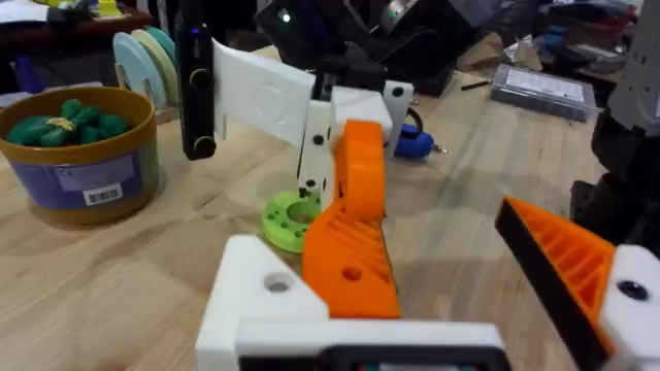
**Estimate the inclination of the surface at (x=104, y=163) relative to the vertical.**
Approximately 5 degrees

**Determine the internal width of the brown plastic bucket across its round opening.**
Approximately 13.4 centimetres

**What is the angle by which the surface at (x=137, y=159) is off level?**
Approximately 84 degrees

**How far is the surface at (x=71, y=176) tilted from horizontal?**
Approximately 88 degrees

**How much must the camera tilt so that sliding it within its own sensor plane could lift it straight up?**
Approximately 36 degrees

